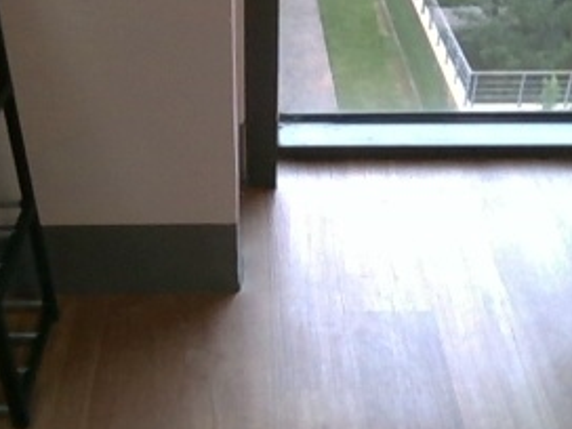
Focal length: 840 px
**Question:** Find the distance between the point at (188,425) and the camera.
**Answer:** About 96.4 centimetres.

**Question:** distance the point at (434,200) and the point at (108,411)
**Answer:** About 62.1 centimetres.

**Question:** Please determine how far apart the point at (478,310) and the point at (118,369) are.
**Answer:** About 47.8 centimetres.

**Question:** Does the point at (22,402) lie beyond 130 centimetres of the camera?
**Answer:** No.

**Question:** Looking at this photo, what's the depth of the point at (478,310)?
**Answer:** About 113.8 centimetres.

**Question:** i need the depth for the point at (434,200)
**Answer:** About 133.5 centimetres.

**Question:** What's the camera's distance to the point at (108,411)?
**Answer:** About 97.5 centimetres.

**Question:** Depth to the point at (118,369), please.
**Answer:** About 102.9 centimetres.

